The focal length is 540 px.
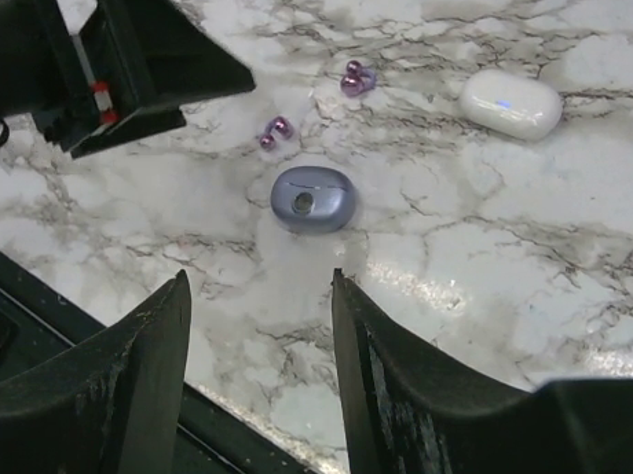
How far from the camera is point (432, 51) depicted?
1.385 ft

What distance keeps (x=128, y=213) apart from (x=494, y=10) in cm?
34.6

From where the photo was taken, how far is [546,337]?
33.5 cm

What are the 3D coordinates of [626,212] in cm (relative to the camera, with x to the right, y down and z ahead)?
(19.0, -1.5, 34.1)

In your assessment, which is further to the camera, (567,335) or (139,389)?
(567,335)

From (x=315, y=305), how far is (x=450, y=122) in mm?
165

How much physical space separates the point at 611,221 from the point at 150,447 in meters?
0.325

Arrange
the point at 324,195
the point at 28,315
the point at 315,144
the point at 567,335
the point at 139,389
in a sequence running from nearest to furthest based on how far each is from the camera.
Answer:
the point at 139,389 < the point at 567,335 < the point at 324,195 < the point at 315,144 < the point at 28,315

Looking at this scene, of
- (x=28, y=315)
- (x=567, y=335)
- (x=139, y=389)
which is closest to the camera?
(x=139, y=389)

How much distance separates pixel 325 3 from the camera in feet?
1.553

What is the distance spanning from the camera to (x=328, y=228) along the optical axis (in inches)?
15.36

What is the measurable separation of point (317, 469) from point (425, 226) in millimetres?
178

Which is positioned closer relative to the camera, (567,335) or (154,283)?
(567,335)

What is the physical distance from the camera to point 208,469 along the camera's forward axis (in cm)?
38.1

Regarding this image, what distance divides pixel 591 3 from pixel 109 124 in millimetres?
345

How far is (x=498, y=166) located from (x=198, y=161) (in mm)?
245

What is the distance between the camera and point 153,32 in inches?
9.25

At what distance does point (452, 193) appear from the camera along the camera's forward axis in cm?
38.2

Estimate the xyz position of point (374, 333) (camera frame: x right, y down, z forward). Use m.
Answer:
(0.011, 0.018, 0.103)

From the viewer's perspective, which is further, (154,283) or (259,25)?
(259,25)

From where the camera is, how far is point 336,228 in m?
0.392

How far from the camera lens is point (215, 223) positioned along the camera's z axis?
0.441 m

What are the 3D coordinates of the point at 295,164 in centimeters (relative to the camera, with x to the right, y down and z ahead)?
(-1.7, -5.9, 43.3)
